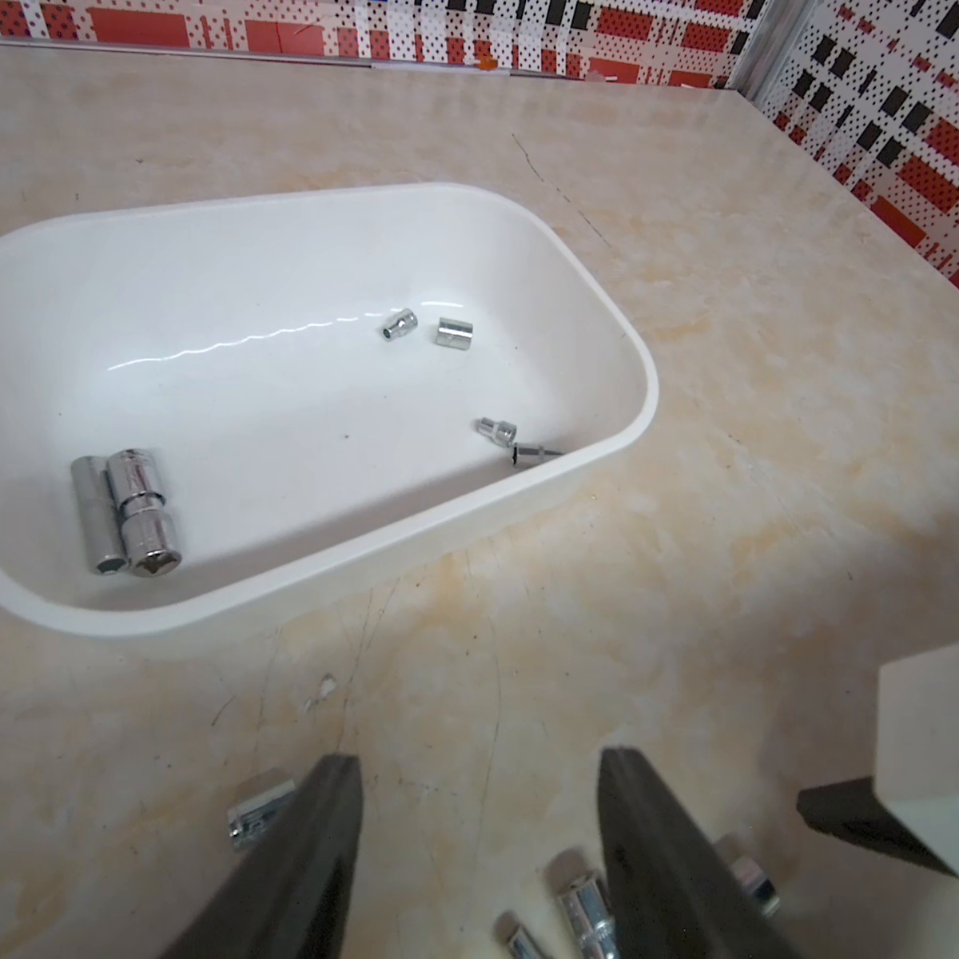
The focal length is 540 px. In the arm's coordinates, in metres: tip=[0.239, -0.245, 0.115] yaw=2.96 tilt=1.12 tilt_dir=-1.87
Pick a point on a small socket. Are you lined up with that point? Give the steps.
Small socket: pixel (455, 334)
Spot straight below the gripper: (404, 833)
Error right in the picture ≈ 0.010 m
Error up in the picture ≈ 0.221 m
Picture right, in the arm's axes = (cos(yaw), sin(yaw)) = (cos(2.96), sin(2.96)) = (-0.984, 0.181)
Picture up, in the arm's axes = (-sin(yaw), cos(yaw)) = (-0.181, -0.984)
Move = error right · picture right + error up · picture up = 0.010 · (-0.984, 0.181) + 0.221 · (-0.181, -0.984) = (-0.050, -0.216) m
Goal = tip + move = (0.239, -0.245) + (-0.050, -0.216) = (0.189, -0.461) m
Length of the move = √((-0.050)² + (-0.216)²) = 0.222 m
Lined up (within 0.02 m)? 0.222 ≥ 0.02, so no
